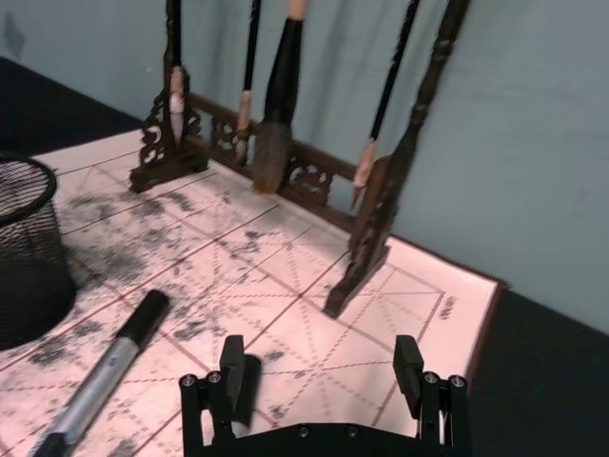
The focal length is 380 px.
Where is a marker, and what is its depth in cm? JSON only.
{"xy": [105, 371], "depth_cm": 21.6}
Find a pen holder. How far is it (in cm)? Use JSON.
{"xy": [25, 257], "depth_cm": 21.3}
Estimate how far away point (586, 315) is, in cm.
35.5
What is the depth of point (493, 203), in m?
0.359
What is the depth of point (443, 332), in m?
0.307
